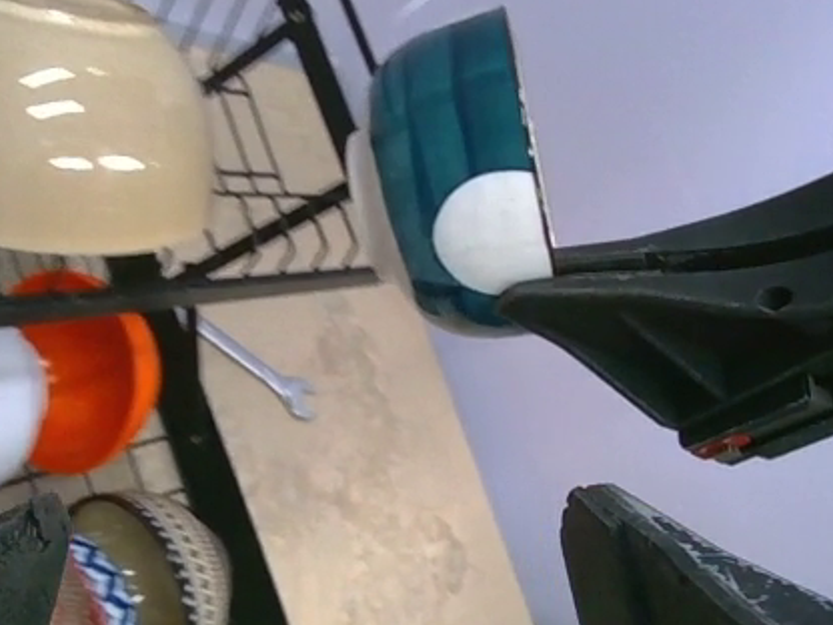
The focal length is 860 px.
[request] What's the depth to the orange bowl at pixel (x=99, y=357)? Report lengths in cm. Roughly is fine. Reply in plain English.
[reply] The orange bowl at pixel (x=99, y=357) lies at roughly 47cm from the camera.
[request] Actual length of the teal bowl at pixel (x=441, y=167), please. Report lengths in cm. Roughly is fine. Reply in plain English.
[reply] Along its longest axis, the teal bowl at pixel (x=441, y=167) measures 10cm.
